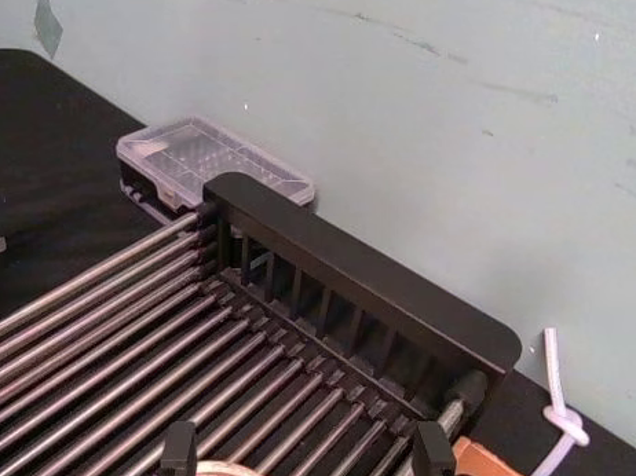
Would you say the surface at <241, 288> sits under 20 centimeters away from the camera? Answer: No.
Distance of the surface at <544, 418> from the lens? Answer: 34 centimeters.
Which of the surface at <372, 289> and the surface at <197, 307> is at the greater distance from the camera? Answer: The surface at <197, 307>.
